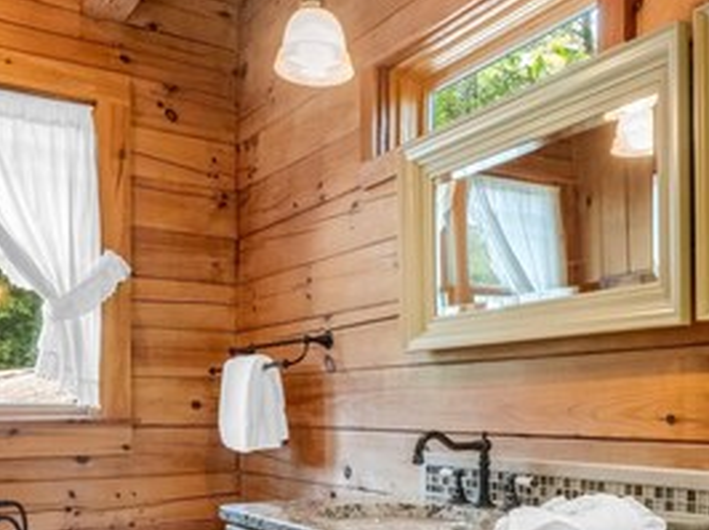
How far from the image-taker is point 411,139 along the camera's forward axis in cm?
251

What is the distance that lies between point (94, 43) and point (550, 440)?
8.38ft

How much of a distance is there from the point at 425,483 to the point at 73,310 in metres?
1.62

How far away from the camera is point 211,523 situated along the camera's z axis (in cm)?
355

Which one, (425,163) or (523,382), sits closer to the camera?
(523,382)

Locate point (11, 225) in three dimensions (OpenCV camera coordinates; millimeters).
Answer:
(-1213, -119, 3328)

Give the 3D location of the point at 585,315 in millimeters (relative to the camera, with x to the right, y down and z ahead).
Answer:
(498, 109, 1808)

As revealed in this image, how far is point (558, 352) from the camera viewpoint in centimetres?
195

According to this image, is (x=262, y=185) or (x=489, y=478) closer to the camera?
(x=489, y=478)

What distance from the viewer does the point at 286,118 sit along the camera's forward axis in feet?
11.2

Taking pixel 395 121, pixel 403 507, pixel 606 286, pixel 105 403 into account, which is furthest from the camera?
pixel 105 403

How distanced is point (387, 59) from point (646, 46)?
3.82 feet

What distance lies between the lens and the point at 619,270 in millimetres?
1749

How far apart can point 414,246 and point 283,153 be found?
115 cm

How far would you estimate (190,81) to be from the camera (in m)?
3.81

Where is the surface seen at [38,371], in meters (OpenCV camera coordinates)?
(-1.15, 0.41, 3.30)

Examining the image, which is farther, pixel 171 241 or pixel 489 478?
pixel 171 241

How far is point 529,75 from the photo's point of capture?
88.0 inches

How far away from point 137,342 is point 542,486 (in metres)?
2.08

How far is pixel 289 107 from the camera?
341 cm

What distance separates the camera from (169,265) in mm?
3643

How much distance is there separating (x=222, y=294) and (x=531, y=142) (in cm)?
199

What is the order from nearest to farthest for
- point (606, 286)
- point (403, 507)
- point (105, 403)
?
1. point (606, 286)
2. point (403, 507)
3. point (105, 403)
